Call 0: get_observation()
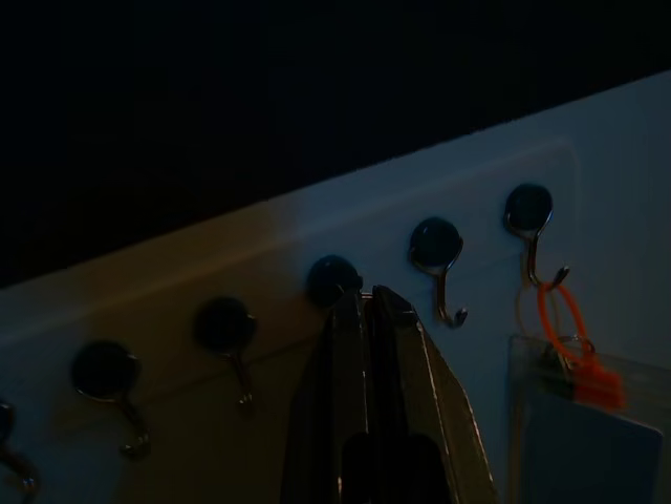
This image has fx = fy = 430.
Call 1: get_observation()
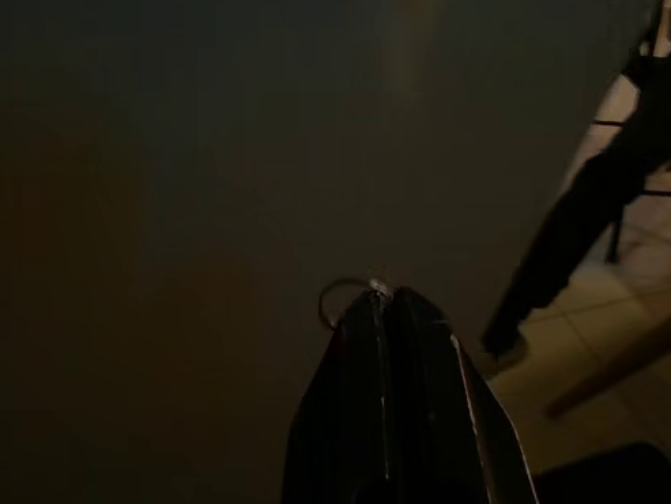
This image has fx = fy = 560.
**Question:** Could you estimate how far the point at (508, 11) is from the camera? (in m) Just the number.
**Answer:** 0.267

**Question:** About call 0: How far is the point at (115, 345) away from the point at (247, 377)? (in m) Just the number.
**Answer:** 0.037

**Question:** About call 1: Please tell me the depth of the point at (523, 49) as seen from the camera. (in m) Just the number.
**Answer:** 0.288

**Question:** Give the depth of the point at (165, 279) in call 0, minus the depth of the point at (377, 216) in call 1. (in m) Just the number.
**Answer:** -0.231

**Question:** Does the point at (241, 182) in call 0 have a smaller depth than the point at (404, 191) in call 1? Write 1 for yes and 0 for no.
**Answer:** 1

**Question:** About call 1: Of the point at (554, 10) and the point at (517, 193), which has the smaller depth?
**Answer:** point at (554, 10)

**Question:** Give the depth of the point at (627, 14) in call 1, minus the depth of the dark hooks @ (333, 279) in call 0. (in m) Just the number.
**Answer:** 0.166

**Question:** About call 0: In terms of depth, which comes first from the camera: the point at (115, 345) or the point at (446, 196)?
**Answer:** point at (115, 345)

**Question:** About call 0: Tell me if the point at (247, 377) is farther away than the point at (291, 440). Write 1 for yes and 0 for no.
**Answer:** 1

